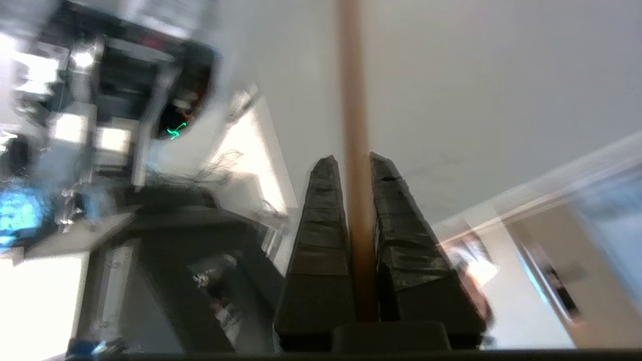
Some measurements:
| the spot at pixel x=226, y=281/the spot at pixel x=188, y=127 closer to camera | The spot at pixel x=226, y=281. |
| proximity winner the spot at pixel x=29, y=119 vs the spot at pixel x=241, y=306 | The spot at pixel x=241, y=306. |
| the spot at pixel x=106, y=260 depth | 362mm. |
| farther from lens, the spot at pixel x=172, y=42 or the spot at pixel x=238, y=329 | The spot at pixel x=172, y=42. |
